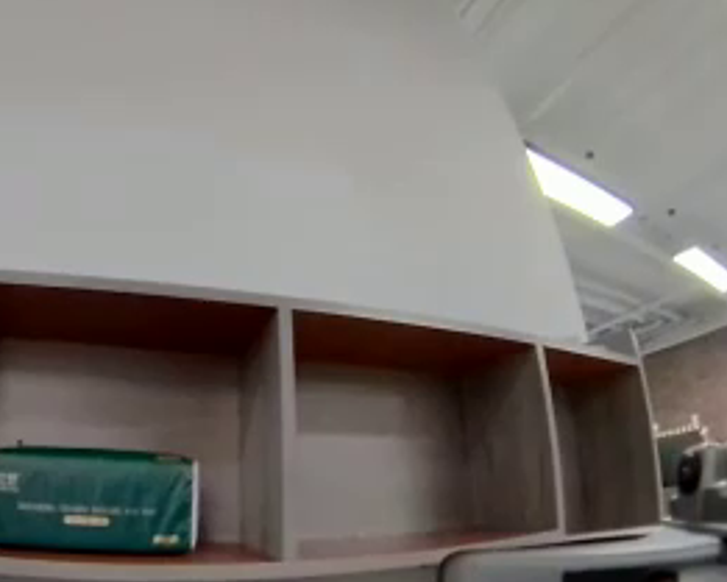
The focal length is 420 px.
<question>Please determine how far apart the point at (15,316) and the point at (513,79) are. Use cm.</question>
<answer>About 200.4 cm, straight-line.</answer>
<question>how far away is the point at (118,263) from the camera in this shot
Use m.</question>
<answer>Its depth is about 0.422 m.</answer>
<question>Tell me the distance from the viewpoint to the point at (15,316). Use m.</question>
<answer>The camera is 0.287 m from the point at (15,316).</answer>
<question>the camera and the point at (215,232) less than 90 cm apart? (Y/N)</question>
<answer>Y.</answer>
